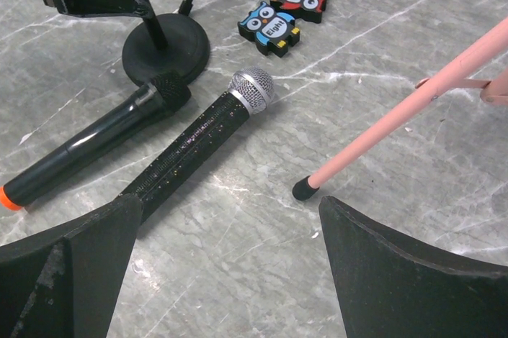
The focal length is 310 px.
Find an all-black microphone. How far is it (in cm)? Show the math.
Position in the image: (161, 96)
Edges: (6, 207), (183, 81)
Size in the image = √((183 - 6)² + (207 - 81)²) = 217 px
Physical size ≈ 24.0 cm
Depth = focal length × physical size / size in the image = 310 × 24.0 / 217 = 34.3 cm
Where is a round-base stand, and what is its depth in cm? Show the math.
Position in the image: (148, 61)
Edges: (123, 51), (209, 47)
Size in the image = √((209 - 123)² + (51 - 47)²) = 86 px
Physical size ≈ 11.4 cm
Depth = focal length × physical size / size in the image = 310 × 11.4 / 86 = 41.1 cm
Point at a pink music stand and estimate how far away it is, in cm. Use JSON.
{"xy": [506, 35], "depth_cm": 16.9}
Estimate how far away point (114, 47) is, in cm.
42.8
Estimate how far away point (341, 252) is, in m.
0.12
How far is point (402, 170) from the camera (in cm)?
32.2
